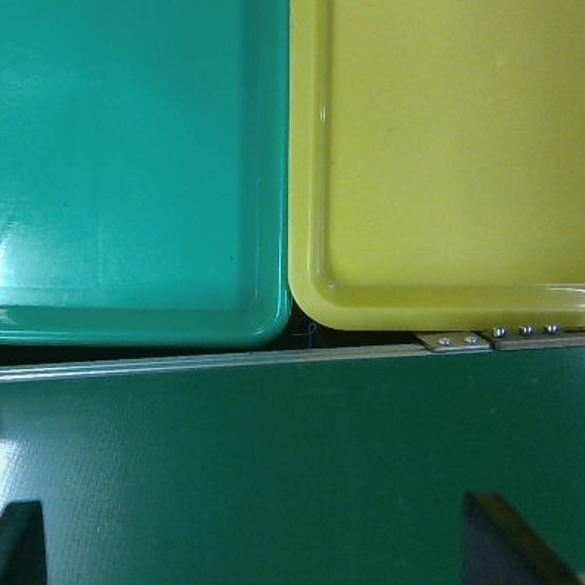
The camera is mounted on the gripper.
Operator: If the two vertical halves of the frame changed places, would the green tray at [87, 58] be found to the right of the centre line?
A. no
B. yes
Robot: B.
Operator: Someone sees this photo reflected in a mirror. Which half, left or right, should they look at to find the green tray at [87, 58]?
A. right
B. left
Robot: A.
